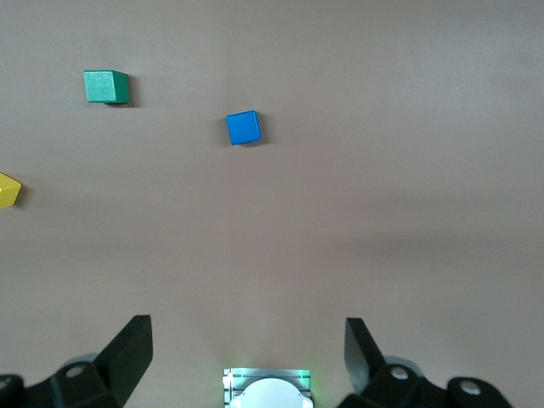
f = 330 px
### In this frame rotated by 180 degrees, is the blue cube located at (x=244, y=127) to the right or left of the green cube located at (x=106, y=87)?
left

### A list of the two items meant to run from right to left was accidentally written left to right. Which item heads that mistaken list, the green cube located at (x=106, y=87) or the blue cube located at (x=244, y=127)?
the green cube

